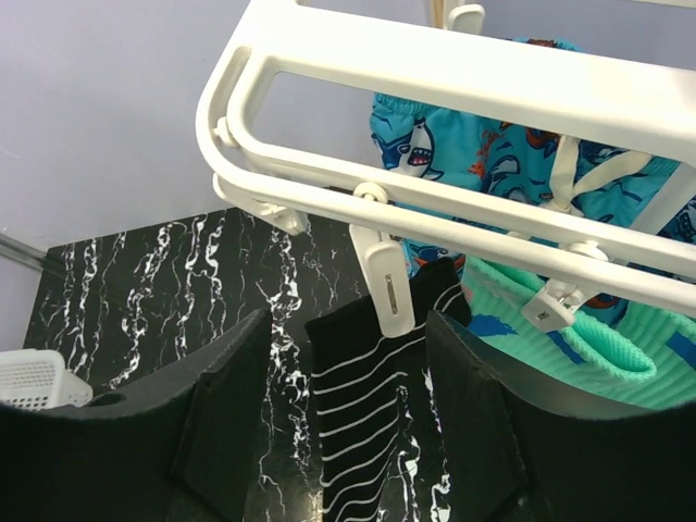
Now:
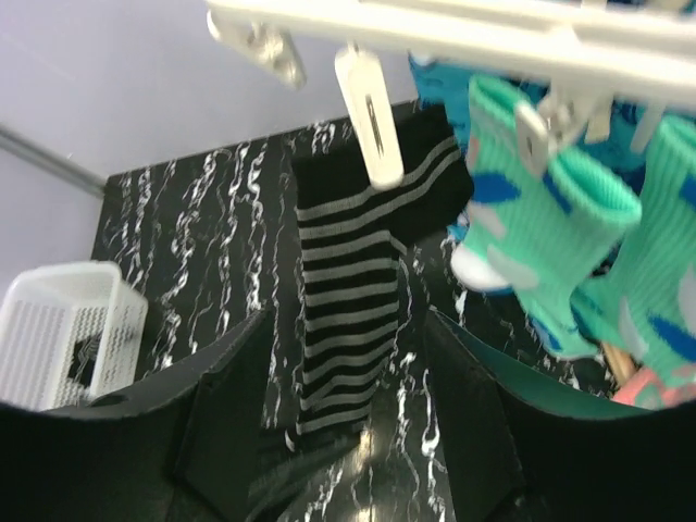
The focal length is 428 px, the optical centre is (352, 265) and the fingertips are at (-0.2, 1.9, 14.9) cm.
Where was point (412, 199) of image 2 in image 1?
[420, 339]
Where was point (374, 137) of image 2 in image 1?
[390, 303]
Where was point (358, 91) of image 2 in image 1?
[378, 271]
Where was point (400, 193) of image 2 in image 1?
[409, 337]
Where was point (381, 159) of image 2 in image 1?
[394, 317]
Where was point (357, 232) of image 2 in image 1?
[369, 382]
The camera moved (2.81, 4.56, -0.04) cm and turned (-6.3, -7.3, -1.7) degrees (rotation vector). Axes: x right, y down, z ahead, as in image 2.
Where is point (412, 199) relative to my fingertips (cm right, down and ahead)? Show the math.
Match in image 1: (420, 339)
Lens distortion: small
Corrected for the turn = (420, 339) rotated by (6.3, 7.3, 1.7) degrees = (475, 295)
Parallax in y = 295 - 199 = 96 px
Pixels from centre = 295 - 265 = 30 px
Depth = (focal length × move down - pixels from centre × move ahead) / parallax = (428 × 4.56 - 30 × (-0.04)) / 96 = (1951.68 - (-1.2)) / 96 = 1952.88 / 96 = 20.3 cm
Right of the camera = (x - centre x) × depth / focal length = (412 - 352) × 20.3 / 428 = 2.8 cm
Down from the camera = (y - centre y) × depth / focal length = (199 - 265) × 20.3 / 428 = -3.1 cm
From the fingertips = (right, down, depth) - fingertips = (2.8, -3.1, 20.3) - (-0.2, 1.9, 14.9) = (3.0, -5.0, 5.4) cm
Is that point where the fingertips would close? no
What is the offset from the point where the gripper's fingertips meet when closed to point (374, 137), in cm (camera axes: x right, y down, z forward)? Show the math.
Match in image 1: (390, 303)
Lens distortion: small
Corrected for the turn = (390, 303) rotated by (6.3, 7.3, 1.7) degrees = (445, 258)
Parallax in y = 258 - 137 = 121 px
Pixels from centre = 258 - 265 = -7 px
Depth = (focal length × move down - pixels from centre × move ahead) / parallax = (428 × 4.56 - (-7) × (-0.04)) / 121 = (1951.68 - 0.28) / 121 = 1951.4 / 121 = 16.1 cm
Right of the camera = (x - centre x) × depth / focal length = (374 - 352) × 16.1 / 428 = 0.8 cm
Down from the camera = (y - centre y) × depth / focal length = (137 - 265) × 16.1 / 428 = -4.8 cm
From the fingertips = (right, down, depth) - fingertips = (0.8, -4.8, 16.1) - (-0.2, 1.9, 14.9) = (1.0, -6.7, 1.2) cm
Is that point where the fingertips would close? no
